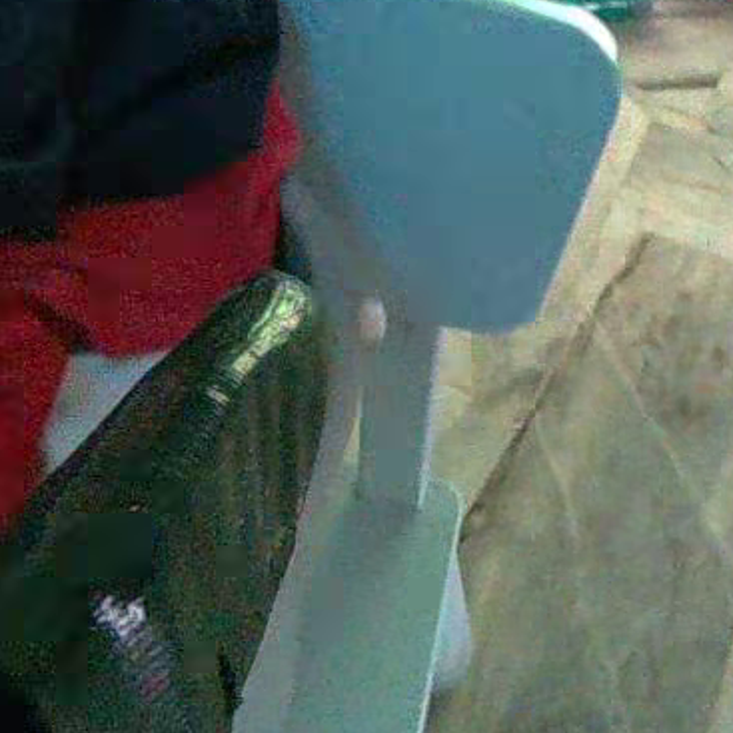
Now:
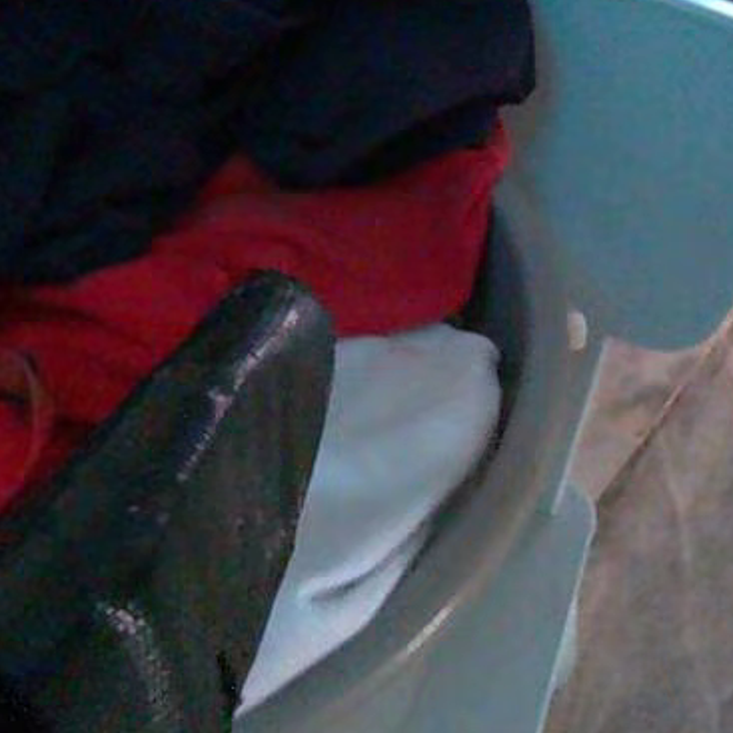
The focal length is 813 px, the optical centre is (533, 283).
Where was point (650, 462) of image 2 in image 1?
[529, 445]
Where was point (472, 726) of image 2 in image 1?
[351, 728]
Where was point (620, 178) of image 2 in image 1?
[424, 168]
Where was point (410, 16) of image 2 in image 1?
[169, 25]
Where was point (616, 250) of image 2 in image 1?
[432, 239]
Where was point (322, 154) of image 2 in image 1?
[88, 172]
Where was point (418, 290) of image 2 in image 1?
[210, 299]
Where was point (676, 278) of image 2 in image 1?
[494, 260]
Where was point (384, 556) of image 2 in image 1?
hidden
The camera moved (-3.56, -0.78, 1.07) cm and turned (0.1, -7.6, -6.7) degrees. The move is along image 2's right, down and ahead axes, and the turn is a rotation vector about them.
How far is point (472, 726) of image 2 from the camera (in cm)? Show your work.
Match in image 1: (351, 728)
Lens distortion: small
Without the rotation = (351, 728) rotated by (-0.1, 7.6, 6.7) degrees = (412, 701)
Shift in x = 412 - 472 = -60 px
Pixels from centre = 412 - 533 = -121 px
Depth = (focal length * move right - pixels from centre * move ahead) / shift = (813 * (-3.56) - (-121) * 1.07) / (-60) = (-2894.28 - (-129.47)) / (-60) = -2764.81 / (-60) = 46.1 cm
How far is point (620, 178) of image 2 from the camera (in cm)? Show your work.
Match in image 1: (424, 168)
Lens distortion: small
Without the rotation = (424, 168) rotated by (-0.1, 7.6, 6.7) degrees = (546, 165)
Shift in x = 546 - 620 = -74 px
Pixels from centre = 546 - 533 = 13 px
Depth = (focal length * move right - pixels from centre * move ahead) / shift = (813 * (-3.56) - 13 * 1.07) / (-74) = (-2894.28 - 13.91) / (-74) = -2908.19 / (-74) = 39.3 cm
